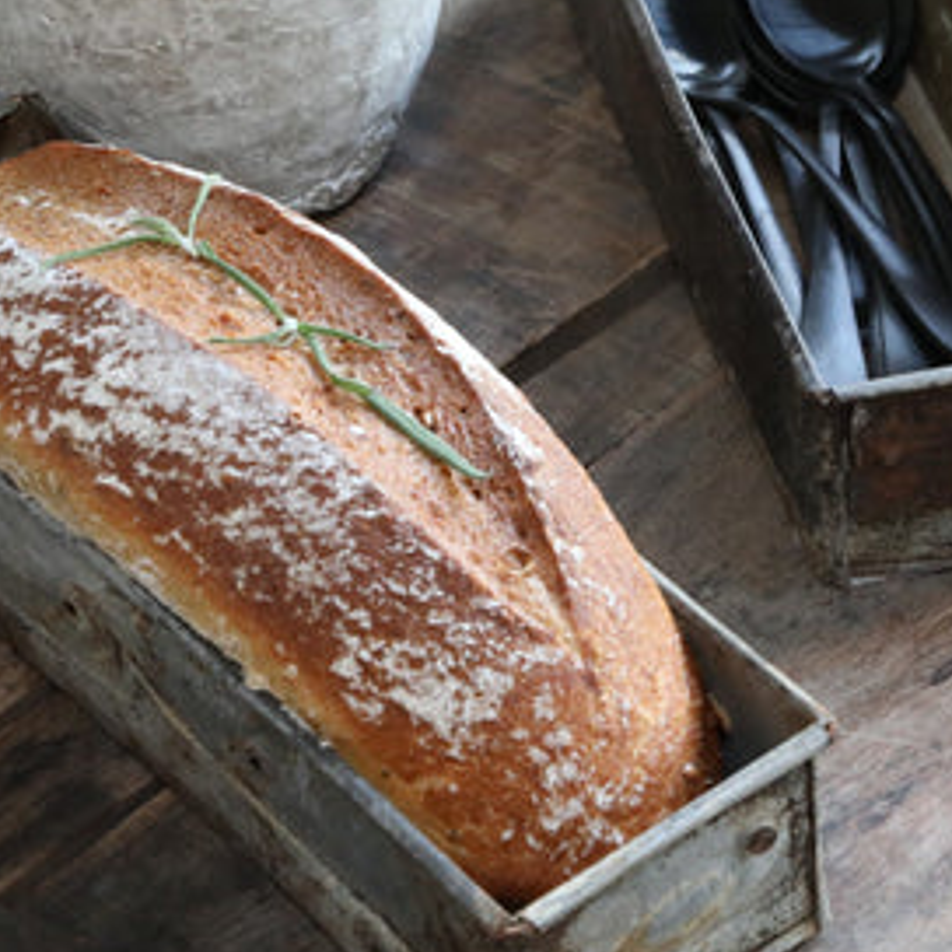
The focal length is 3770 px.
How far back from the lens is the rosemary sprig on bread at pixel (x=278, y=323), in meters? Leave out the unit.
0.905
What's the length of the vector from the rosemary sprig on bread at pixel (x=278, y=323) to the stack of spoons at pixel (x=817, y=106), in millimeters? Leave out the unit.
249
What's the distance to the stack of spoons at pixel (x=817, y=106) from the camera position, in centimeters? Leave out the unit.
110.8
